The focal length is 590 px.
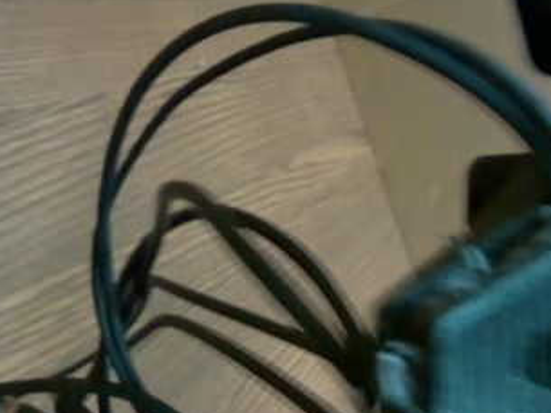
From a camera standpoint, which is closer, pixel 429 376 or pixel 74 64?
pixel 429 376

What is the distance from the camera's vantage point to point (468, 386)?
0.286 feet

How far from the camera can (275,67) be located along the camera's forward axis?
722 millimetres

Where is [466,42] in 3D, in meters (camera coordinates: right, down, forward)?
(0.246, -0.215, 0.812)

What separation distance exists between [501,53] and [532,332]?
0.78 meters

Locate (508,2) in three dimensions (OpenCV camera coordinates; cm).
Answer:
(28.5, -25.4, 77.9)

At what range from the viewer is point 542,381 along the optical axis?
0.316 feet

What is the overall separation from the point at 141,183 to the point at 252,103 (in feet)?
0.71

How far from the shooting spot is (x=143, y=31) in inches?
20.92

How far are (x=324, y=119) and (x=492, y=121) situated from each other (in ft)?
0.73

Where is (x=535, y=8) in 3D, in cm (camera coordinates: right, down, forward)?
(6.2, -4.8, 15.3)

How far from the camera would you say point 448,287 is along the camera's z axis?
0.09 meters

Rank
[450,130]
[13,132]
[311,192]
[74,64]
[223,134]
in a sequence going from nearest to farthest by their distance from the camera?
1. [13,132]
2. [74,64]
3. [223,134]
4. [311,192]
5. [450,130]

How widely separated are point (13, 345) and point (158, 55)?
0.28 metres

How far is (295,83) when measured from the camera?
757 mm

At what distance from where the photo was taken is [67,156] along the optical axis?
42.5cm

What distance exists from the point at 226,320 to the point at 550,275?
0.46 m

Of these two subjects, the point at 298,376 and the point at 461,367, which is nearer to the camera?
the point at 461,367

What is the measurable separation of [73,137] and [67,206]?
56mm

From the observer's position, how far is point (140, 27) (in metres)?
0.53

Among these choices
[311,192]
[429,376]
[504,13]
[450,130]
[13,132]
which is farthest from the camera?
[450,130]

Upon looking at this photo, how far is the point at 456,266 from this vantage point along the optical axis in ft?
0.33

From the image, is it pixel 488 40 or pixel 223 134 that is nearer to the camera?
pixel 223 134
